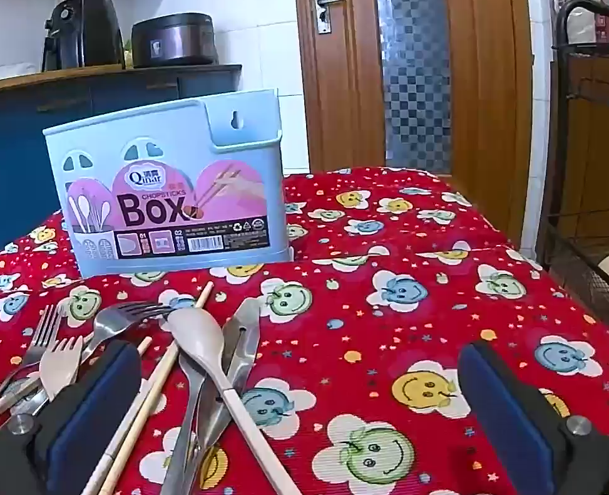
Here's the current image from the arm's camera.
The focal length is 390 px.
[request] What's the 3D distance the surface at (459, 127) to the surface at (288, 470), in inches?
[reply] 54.5
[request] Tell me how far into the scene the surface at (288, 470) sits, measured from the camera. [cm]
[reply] 13.1
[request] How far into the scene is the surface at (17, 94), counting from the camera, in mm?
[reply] 554
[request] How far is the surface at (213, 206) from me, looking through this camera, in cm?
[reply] 26.8
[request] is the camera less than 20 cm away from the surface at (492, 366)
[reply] Yes.
